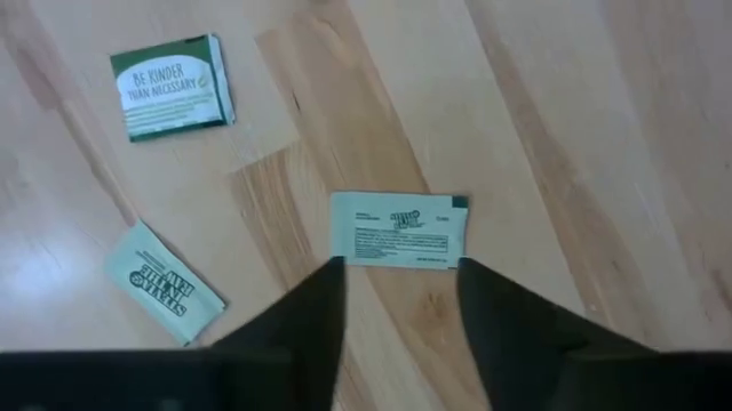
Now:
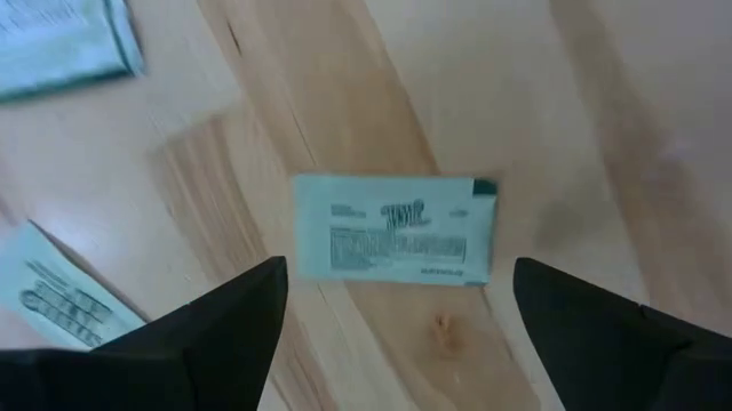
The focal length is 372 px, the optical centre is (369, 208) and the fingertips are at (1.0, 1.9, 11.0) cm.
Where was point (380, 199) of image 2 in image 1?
[389, 208]
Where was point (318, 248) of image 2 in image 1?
[346, 242]
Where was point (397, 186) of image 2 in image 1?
[401, 200]
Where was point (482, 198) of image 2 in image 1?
[458, 209]
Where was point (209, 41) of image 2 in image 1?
[280, 103]
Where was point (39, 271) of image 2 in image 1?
[146, 258]
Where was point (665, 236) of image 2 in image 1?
[581, 237]
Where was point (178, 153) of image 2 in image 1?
[252, 175]
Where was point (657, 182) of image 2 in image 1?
[573, 200]
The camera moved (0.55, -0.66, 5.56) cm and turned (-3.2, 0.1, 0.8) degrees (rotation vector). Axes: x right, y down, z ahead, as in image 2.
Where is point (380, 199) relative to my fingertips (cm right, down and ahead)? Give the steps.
In image 1: (389, 208)
Lens distortion: small
Corrected for the turn = (389, 208) rotated by (3.2, -0.1, -0.8) degrees = (388, 187)
Disparity in y = 187 - 199 = -12 px
Pixels from centre = 187 - 208 = -21 px
Depth = (focal length * move down - pixels from centre * move ahead) / disparity = (372 * (-0.66) - (-21) * 5.56) / (-12) = (-245.52 - (-116.76)) / (-12) = -128.76 / (-12) = 10.7 cm
Right of the camera = (x - centre x) * depth / focal length = (380 - 369) * 10.7 / 372 = 0.3 cm
Down from the camera = (y - centre y) * depth / focal length = (199 - 208) * 10.7 / 372 = -0.3 cm
From the fingertips = (right, down, depth) - fingertips = (0.3, -0.3, 10.7) - (1.0, 1.9, 11.0) = (-0.7, -2.2, -0.3) cm
Would the fingertips close on that exact spot? no
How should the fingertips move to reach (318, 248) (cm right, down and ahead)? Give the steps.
In image 1: (346, 242)
Lens distortion: small
Corrected for the turn = (346, 242) rotated by (3.2, -0.1, -0.8) degrees = (346, 221)
Disparity in x = 346 - 318 = 28 px
Pixels from centre = 346 - 369 = -23 px
Depth = (focal length * move right - pixels from centre * move ahead) / disparity = (372 * 0.55 - (-23) * 5.56) / 28 = (204.6 - (-127.88)) / 28 = 332.48 / 28 = 11.9 cm
Right of the camera = (x - centre x) * depth / focal length = (318 - 369) * 11.9 / 372 = -1.6 cm
Down from the camera = (y - centre y) * depth / focal length = (248 - 208) * 11.9 / 372 = 1.3 cm
From the fingertips = (right, down, depth) - fingertips = (-1.6, 1.3, 11.9) - (1.0, 1.9, 11.0) = (-2.6, -0.6, 0.9) cm
Would the fingertips close on that exact spot? maybe
